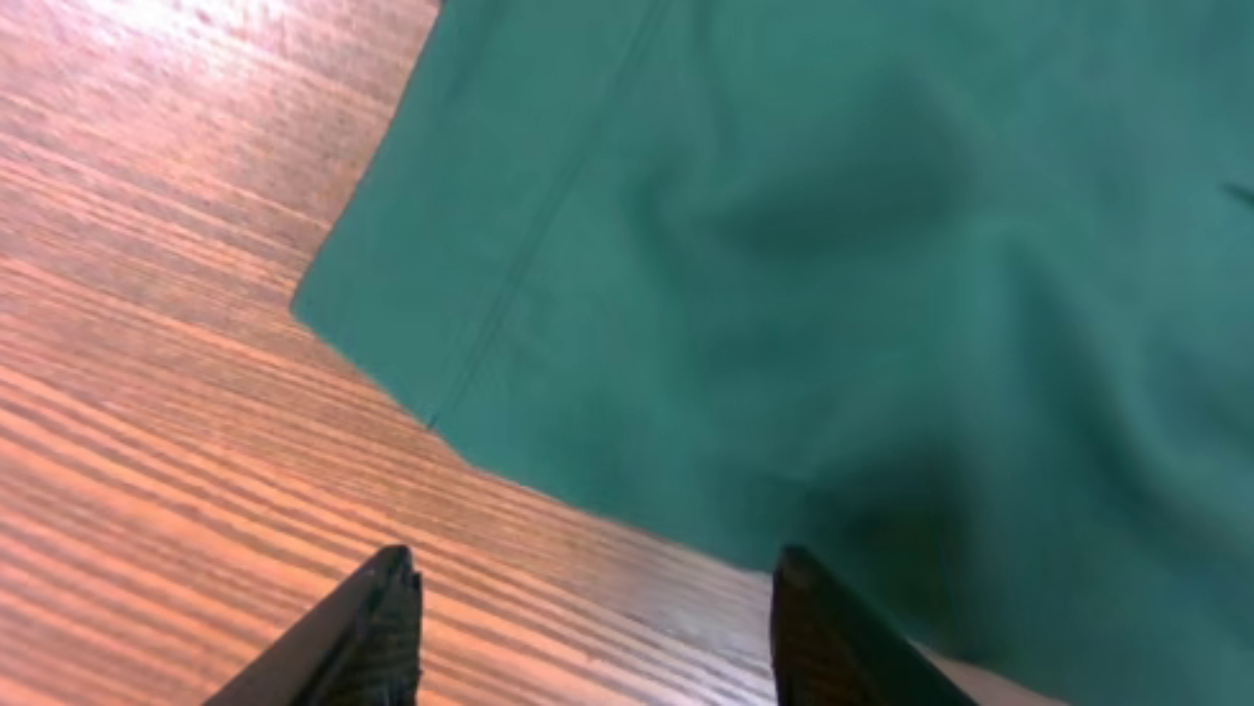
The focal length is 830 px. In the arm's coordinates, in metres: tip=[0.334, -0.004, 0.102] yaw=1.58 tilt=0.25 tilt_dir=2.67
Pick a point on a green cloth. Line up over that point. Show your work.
Green cloth: pixel (871, 251)
Where the gripper would land: (544, 324)
Offset right in the image ≈ 0.082 m
Offset up in the image ≈ 0.017 m
Image right, in the arm's axes = (cos(yaw), sin(yaw)) = (cos(1.58), sin(1.58)) = (-0.009, 1.000)
Image up, in the arm's axes = (-sin(yaw), cos(yaw)) = (-1.000, -0.009)
Move = offset right × image right + offset up × image up = 0.082 × (-0.009, 1.000) + 0.017 × (-1.000, -0.009) = (-0.018, 0.082) m
Target = tip + move = (0.334, -0.004) + (-0.018, 0.082) = (0.316, 0.078) m
Distance to move = √((-0.018)² + 0.082²) = 0.084 m
Lined up already (within 0.02 m)? 0.084 ≥ 0.02, so no
